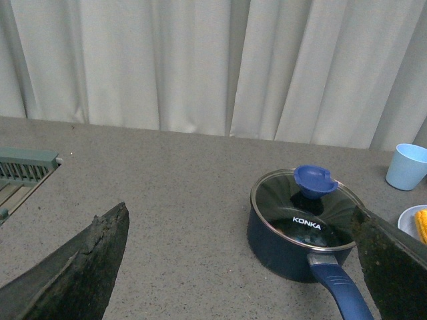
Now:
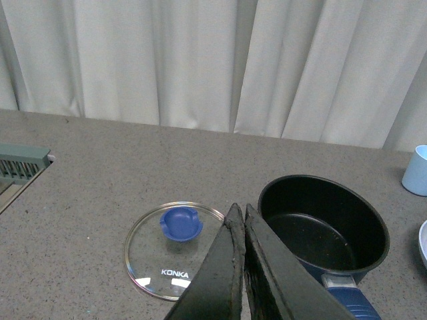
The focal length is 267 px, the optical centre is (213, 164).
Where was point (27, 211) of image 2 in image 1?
[39, 208]
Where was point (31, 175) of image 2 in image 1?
[40, 177]
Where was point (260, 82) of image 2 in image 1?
[253, 88]
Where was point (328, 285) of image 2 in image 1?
[312, 263]
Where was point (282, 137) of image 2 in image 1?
[275, 139]
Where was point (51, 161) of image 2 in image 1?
[59, 164]
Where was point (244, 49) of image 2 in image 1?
[237, 58]
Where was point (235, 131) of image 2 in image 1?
[230, 135]
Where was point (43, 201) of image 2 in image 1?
[54, 198]
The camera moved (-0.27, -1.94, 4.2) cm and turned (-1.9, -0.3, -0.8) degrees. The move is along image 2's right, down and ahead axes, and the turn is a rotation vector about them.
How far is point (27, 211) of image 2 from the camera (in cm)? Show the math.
Match in image 1: (39, 208)
Lens distortion: small
Without the rotation = (39, 208) rotated by (1.9, 0.3, 0.8) degrees = (41, 196)
Disparity in y = 196 - 211 = -15 px
Pixels from centre = 196 - 164 = 32 px
Depth = (focal length × move down - pixels from centre × move ahead) / disparity = (267 × (-1.94) - 32 × 4.2) / (-15) = (-517.98 - 134.4) / (-15) = -652.38 / (-15) = 43.5 cm
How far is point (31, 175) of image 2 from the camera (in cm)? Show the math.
Match in image 1: (40, 177)
Lens distortion: small
Without the rotation = (40, 177) rotated by (1.9, 0.3, 0.8) degrees = (42, 166)
Disparity in x = 42 - 31 = 11 px
Pixels from centre = 42 - 213 = -171 px
Depth = (focal length × move right - pixels from centre × move ahead) / disparity = (267 × (-0.27) - (-171) × 4.2) / 11 = (-72.09 - (-718.2)) / 11 = 646.11 / 11 = 58.7 cm
